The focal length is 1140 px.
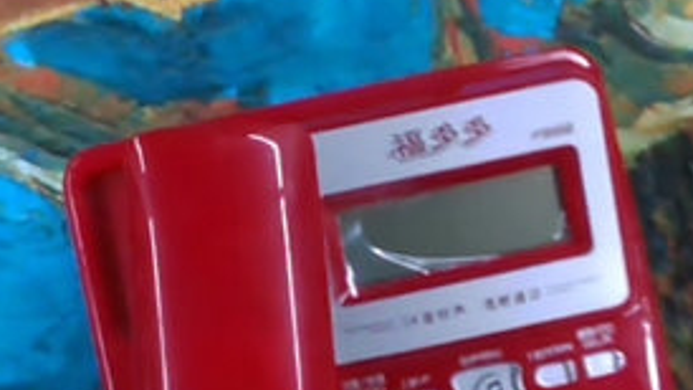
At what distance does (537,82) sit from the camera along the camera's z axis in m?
0.332

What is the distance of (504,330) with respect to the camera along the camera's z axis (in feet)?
1.088

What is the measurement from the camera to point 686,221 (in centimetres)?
38.7

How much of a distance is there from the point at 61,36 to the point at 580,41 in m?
0.178

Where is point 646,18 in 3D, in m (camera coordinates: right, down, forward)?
(0.100, -0.059, 0.397)

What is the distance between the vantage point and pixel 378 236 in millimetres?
327

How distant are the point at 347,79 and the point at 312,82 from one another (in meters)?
0.012

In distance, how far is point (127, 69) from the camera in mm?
390

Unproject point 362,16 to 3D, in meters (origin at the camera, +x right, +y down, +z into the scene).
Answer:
(0.005, -0.061, 0.395)

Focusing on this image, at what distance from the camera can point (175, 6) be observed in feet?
1.293

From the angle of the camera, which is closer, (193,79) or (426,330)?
(426,330)

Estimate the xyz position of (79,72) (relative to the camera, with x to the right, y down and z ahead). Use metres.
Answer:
(-0.092, -0.042, 0.389)

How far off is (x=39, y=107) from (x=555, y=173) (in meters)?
0.175

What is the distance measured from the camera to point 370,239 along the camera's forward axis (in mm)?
327

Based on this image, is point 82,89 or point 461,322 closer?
point 461,322

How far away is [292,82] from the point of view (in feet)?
1.283

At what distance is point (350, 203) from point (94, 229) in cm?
7.5

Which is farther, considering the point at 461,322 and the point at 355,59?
the point at 355,59

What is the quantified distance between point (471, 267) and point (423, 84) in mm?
54

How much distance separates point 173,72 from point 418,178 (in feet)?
0.359

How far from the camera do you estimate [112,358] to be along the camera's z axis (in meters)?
0.325
